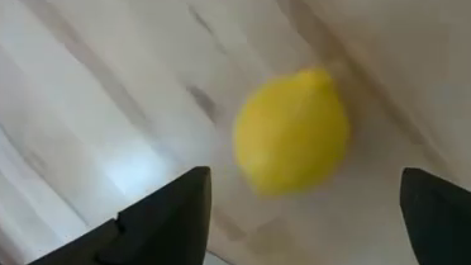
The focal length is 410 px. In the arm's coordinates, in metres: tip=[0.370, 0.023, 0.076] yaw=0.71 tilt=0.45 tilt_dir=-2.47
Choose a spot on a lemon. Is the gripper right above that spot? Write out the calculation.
Lemon: at (293, 129)
Where the gripper would land: (370, 107)
Offset right in the picture ~ -0.022 m
Offset up in the picture ~ -0.003 m
Picture right, in the arm's axes = (cos(yaw), sin(yaw)) = (cos(0.71), sin(0.71)) = (0.758, 0.652)
Picture up, in the arm's axes = (-sin(yaw), cos(yaw)) = (-0.652, 0.758)
Move = offset right * picture right + offset up * picture up = -0.022 * (0.758, 0.652) + (-0.003) * (-0.652, 0.758) = (-0.015, -0.017) m
Goal = tip + move = (0.370, 0.023) + (-0.015, -0.017) = (0.355, 0.006) m
Length of the move = sqrt((-0.015)**2 + (-0.017)**2) = 0.023 m
Lined up (within 0.02 m)? 0.023 >= 0.02, so no
